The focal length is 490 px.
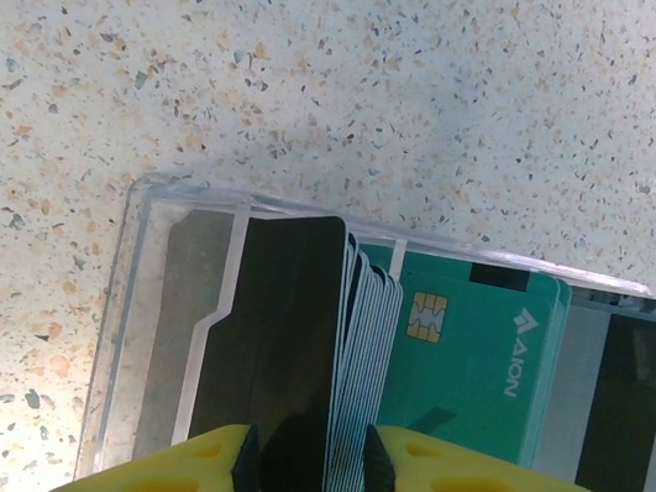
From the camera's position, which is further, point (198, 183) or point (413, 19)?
point (413, 19)

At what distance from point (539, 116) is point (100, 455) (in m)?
0.186

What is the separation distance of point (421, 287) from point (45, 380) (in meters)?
0.097

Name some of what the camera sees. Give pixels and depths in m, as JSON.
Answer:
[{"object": "credit cards", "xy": [452, 339], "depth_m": 0.108}]

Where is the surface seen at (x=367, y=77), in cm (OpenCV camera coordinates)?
(1.2, -5.2, 15.4)

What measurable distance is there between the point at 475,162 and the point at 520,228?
1.30 inches

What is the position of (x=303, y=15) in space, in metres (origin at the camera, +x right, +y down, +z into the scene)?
(-0.007, -0.067, 0.143)

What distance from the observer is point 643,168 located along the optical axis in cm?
21.6

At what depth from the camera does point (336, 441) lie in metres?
0.089

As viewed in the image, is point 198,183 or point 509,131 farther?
point 509,131

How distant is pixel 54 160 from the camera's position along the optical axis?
117 millimetres

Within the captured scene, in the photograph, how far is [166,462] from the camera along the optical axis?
7.2 cm

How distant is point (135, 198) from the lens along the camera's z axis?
125 mm

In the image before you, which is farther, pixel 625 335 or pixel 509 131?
pixel 509 131

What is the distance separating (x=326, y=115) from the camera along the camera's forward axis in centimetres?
14.8

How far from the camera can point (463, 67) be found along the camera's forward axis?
170 millimetres

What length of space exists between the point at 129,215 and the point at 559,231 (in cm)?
16.0

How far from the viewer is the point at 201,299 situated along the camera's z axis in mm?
134
